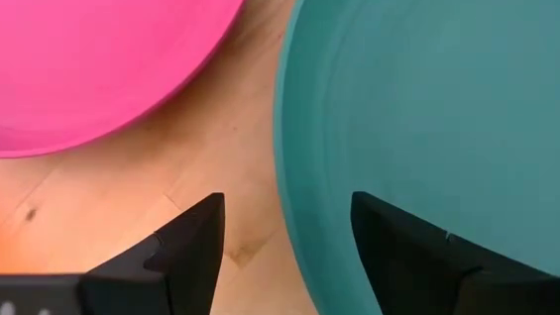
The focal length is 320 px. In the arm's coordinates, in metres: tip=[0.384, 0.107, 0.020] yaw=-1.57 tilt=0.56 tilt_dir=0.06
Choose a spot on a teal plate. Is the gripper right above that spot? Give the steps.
Teal plate: pixel (424, 91)
Going straight down, the gripper lands at: (285, 211)
Error right in the picture ≈ 0.060 m
Error up in the picture ≈ 0.050 m
Picture right, in the arm's axes = (cos(yaw), sin(yaw)) = (cos(-1.57), sin(-1.57)) = (0.001, -1.000)
Picture up, in the arm's axes = (-sin(yaw), cos(yaw)) = (1.000, 0.001)
Move = error right × picture right + error up × picture up = 0.060 × (0.001, -1.000) + 0.050 × (1.000, 0.001) = (0.050, -0.060) m
Goal = tip + move = (0.384, 0.107) + (0.050, -0.060) = (0.434, 0.047) m
Length of the move = √(0.050² + (-0.060)²) = 0.078 m
Lined up (within 0.02 m)? 0.078 ≥ 0.02, so no
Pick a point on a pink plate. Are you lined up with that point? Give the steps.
Pink plate: pixel (69, 48)
Going straight down, the gripper lands at: (285, 211)
Error right in the picture ≈ -0.101 m
Error up in the picture ≈ 0.079 m
Picture right, in the arm's axes = (cos(yaw), sin(yaw)) = (cos(-1.57), sin(-1.57)) = (0.001, -1.000)
Picture up, in the arm's axes = (-sin(yaw), cos(yaw)) = (1.000, 0.001)
Move = error right × picture right + error up × picture up = -0.101 × (0.001, -1.000) + 0.079 × (1.000, 0.001) = (0.079, 0.101) m
Goal = tip + move = (0.384, 0.107) + (0.079, 0.101) = (0.463, 0.208) m
Length of the move = √(0.079² + 0.101²) = 0.128 m
Lined up (within 0.02 m)? 0.128 ≥ 0.02, so no
